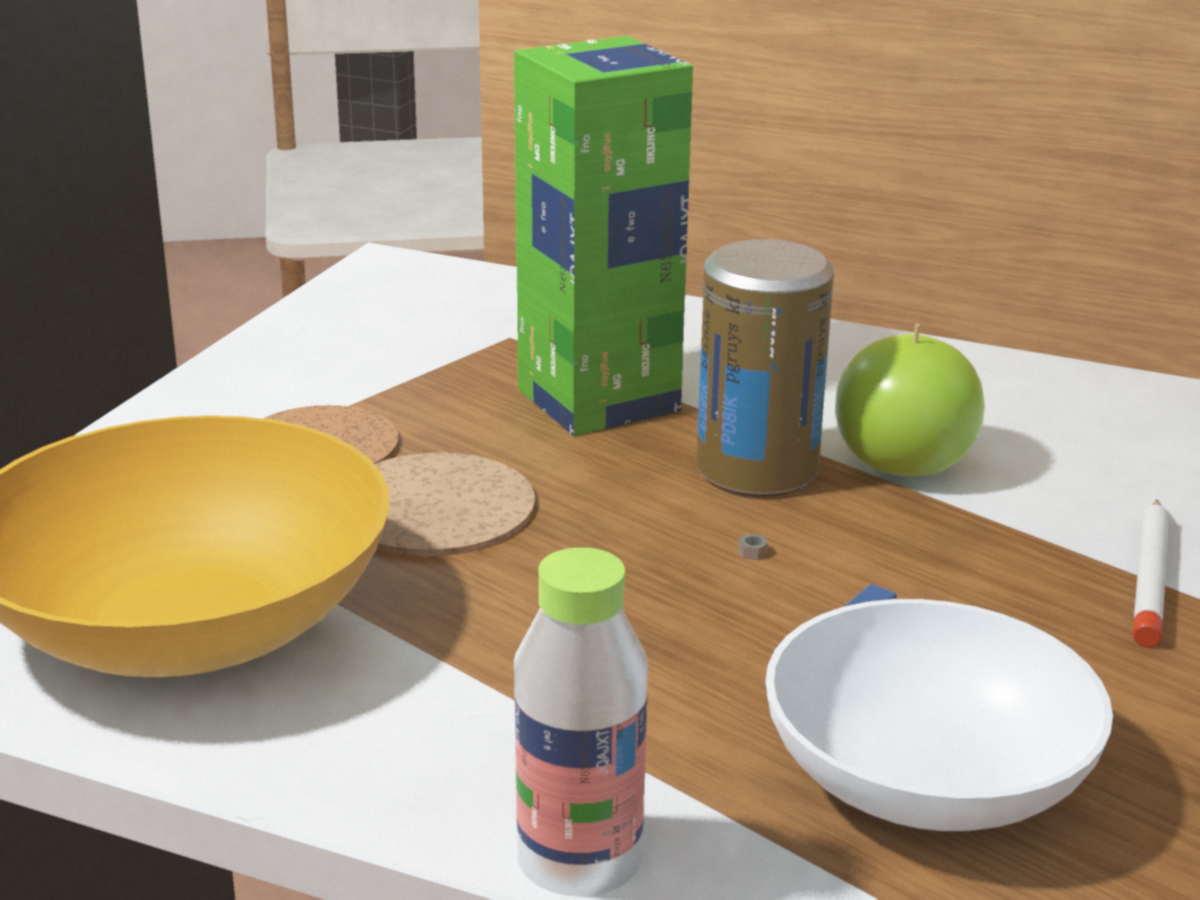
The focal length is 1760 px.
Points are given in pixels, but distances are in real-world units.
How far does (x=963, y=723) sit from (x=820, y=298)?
0.240 metres

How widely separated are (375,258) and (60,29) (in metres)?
0.259

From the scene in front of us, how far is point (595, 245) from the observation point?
36.95 inches

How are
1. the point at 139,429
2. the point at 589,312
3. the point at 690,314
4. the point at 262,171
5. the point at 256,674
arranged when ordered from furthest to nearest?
the point at 262,171 > the point at 690,314 > the point at 589,312 > the point at 139,429 > the point at 256,674

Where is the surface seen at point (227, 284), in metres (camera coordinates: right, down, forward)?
(-0.714, -0.317, 3.369)

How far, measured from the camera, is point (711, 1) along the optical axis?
129.9cm

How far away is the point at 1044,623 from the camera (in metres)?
0.819

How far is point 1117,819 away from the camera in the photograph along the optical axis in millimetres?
693

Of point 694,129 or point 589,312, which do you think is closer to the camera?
point 589,312

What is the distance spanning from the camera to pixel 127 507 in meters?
0.860

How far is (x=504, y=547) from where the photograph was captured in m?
0.876

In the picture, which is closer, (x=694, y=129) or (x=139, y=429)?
(x=139, y=429)

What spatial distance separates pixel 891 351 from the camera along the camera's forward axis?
919 millimetres

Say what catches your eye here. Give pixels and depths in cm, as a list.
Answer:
- nut [753,546]: 86.6 cm
- bottle [580,730]: 61.6 cm

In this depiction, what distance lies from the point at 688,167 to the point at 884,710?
338 mm

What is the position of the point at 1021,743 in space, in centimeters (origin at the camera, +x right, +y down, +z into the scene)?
(17.4, 12.1, 72.5)

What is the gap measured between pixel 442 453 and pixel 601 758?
14.20 inches

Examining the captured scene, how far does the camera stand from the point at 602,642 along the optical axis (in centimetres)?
61.1
